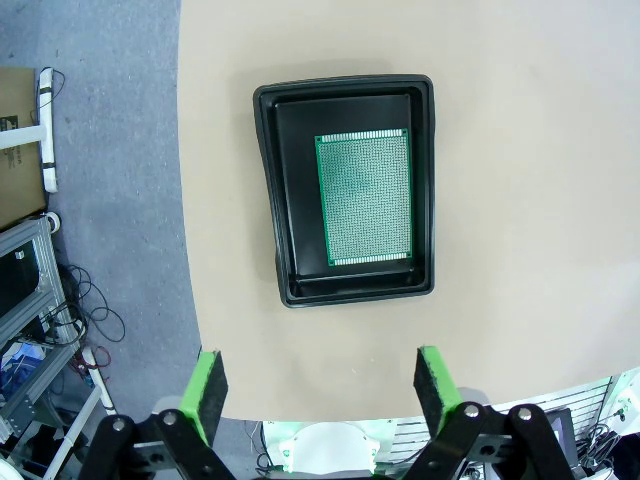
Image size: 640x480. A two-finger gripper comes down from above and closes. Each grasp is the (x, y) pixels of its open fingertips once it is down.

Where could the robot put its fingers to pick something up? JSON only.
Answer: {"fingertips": [[399, 188], [436, 186]]}

